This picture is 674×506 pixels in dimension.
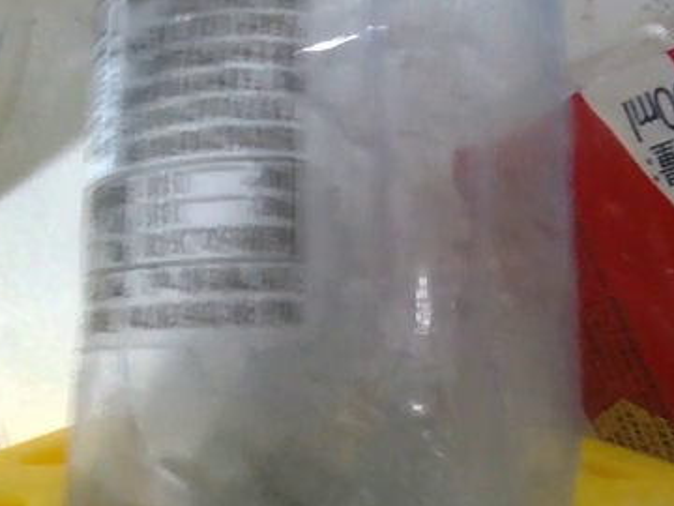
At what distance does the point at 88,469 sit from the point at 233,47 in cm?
4.1

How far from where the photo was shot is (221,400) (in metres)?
0.063

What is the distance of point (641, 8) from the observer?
15.2 cm

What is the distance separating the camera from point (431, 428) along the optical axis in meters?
0.065

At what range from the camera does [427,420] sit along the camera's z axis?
0.065 meters

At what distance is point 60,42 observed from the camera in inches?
4.03

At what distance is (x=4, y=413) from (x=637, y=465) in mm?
76

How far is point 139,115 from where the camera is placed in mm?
68

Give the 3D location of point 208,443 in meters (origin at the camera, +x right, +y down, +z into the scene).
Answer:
(-0.011, 0.016, 0.063)

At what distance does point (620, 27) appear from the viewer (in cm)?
14.9

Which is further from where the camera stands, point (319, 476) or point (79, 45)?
point (79, 45)

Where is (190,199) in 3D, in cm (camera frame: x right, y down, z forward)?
(-1.3, -0.5, 6.5)

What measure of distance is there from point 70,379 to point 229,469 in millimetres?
43

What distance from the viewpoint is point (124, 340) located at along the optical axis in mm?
65

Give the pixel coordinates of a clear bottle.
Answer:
(332, 259)

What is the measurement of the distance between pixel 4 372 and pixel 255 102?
54 mm

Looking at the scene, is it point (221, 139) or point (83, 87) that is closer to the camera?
point (221, 139)
